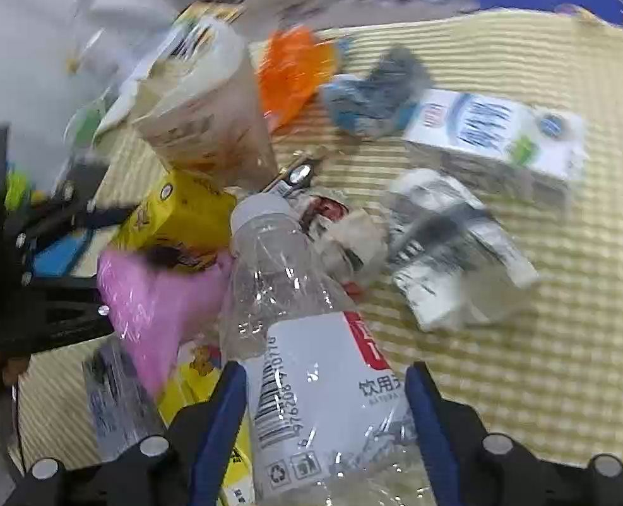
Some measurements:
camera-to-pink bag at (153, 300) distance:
157 mm
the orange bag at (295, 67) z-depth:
302 mm
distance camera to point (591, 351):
164 mm
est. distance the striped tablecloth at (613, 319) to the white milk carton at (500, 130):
128 mm
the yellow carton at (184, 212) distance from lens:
203 mm
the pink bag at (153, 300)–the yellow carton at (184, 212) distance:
62 mm
